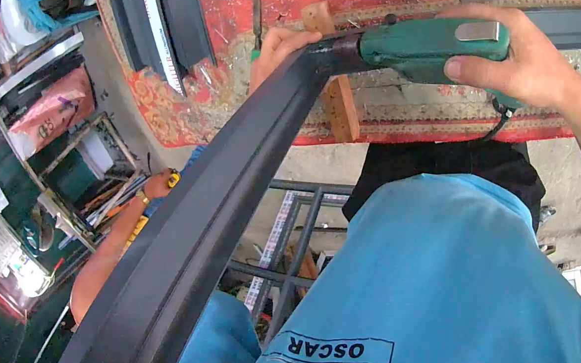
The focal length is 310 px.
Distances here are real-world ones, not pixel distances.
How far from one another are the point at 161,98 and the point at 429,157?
58.7cm

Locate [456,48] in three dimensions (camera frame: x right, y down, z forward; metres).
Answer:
(0.132, -0.103, 0.198)

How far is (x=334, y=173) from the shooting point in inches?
64.35

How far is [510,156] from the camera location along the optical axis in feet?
1.566

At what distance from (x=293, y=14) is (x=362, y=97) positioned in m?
0.161

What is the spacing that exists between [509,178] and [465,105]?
203 mm

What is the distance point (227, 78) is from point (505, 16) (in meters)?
0.443

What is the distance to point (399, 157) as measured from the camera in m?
0.604

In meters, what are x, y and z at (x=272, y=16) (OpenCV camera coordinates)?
(-0.031, -0.235, 0.391)

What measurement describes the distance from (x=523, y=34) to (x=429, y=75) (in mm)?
94

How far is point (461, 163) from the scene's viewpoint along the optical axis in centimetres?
52.0

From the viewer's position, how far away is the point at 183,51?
0.448 meters

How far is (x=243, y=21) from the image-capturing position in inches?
16.45

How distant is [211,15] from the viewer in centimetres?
43.0

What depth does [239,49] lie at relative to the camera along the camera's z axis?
45.5cm

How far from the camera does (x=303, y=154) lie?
5.321 feet

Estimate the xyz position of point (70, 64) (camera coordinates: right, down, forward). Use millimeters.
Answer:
(-1757, -787, 1776)
